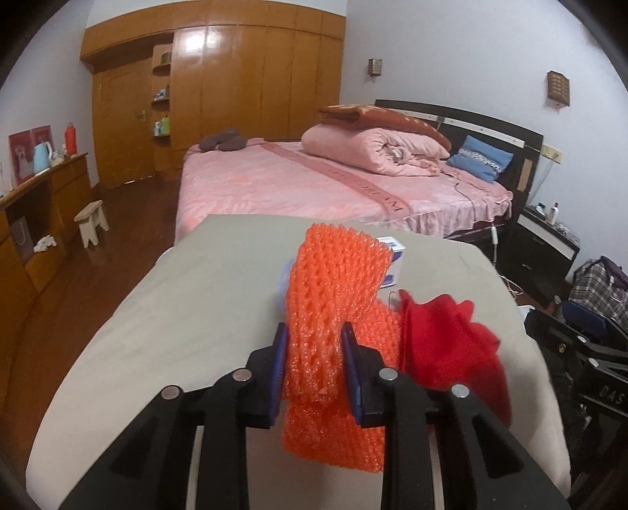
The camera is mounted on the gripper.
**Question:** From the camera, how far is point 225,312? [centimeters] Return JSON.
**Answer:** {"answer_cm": 24.5}

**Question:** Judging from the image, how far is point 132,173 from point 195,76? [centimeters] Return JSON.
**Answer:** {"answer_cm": 161.0}

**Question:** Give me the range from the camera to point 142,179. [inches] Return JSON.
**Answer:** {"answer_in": 103.4}

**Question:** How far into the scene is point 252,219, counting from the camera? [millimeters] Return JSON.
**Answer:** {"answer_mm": 428}

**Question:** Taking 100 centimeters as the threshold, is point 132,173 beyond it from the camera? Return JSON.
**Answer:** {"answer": true}

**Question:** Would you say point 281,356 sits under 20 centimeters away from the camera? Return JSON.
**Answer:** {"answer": true}

